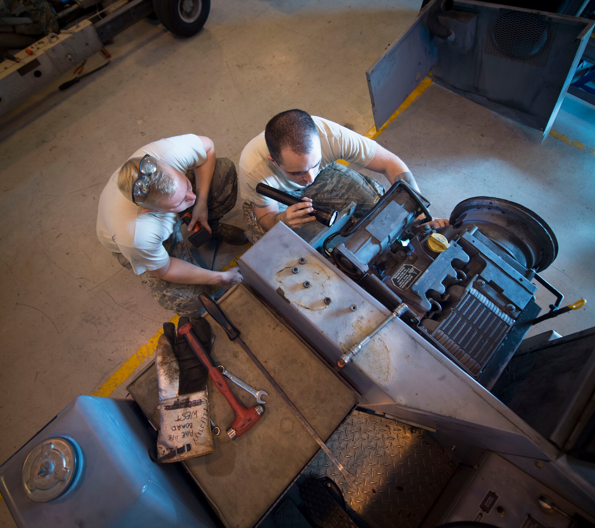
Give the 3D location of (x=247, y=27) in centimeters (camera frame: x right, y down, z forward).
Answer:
(-50, -238, 346)

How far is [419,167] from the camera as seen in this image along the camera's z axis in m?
2.60

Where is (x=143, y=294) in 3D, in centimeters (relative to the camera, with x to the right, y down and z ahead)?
(-109, 22, 243)

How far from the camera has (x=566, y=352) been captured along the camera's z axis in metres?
1.10

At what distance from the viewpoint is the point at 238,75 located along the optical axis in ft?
10.5

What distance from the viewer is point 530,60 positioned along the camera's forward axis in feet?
7.26

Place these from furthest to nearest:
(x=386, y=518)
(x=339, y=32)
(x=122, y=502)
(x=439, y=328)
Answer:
(x=339, y=32) > (x=386, y=518) > (x=439, y=328) > (x=122, y=502)

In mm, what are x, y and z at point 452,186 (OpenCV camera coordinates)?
(1139, -565, 2520)

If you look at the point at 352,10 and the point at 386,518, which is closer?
the point at 386,518

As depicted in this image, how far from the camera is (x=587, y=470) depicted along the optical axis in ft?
2.53

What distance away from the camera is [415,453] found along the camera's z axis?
54.1 inches

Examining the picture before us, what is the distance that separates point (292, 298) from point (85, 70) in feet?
12.3

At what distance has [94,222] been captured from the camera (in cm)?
270

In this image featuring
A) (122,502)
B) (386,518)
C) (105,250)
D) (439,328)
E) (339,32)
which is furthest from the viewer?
(339,32)

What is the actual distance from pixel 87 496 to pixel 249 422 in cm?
46

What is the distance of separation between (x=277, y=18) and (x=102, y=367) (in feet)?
11.7

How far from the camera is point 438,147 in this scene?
2662 mm

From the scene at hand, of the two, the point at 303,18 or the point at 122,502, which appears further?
the point at 303,18

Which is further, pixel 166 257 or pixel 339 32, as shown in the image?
pixel 339 32

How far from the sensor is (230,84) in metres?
3.18

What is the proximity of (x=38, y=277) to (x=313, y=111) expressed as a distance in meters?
2.51

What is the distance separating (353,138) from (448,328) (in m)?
1.16

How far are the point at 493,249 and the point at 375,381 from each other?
2.49 ft
